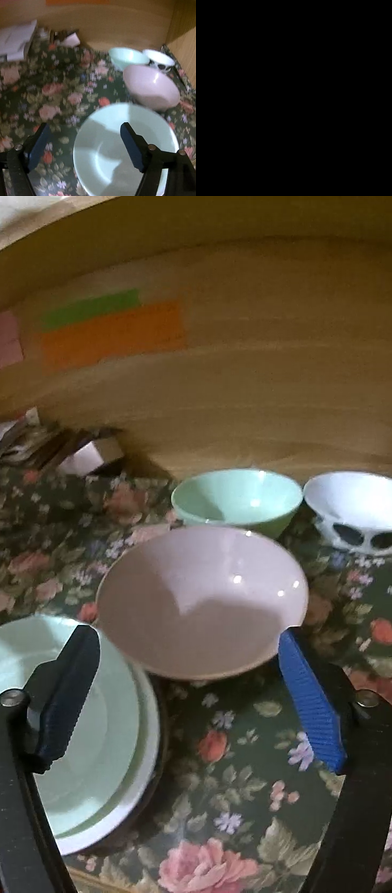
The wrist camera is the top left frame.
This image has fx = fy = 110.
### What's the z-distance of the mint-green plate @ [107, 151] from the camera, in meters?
0.187 m

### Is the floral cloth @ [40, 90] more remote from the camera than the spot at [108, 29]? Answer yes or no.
no

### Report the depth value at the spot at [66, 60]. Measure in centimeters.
29.1 cm

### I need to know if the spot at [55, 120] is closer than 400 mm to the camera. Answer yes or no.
yes

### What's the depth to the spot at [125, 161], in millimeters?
176 mm

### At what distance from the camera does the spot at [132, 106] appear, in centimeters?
22.2 cm

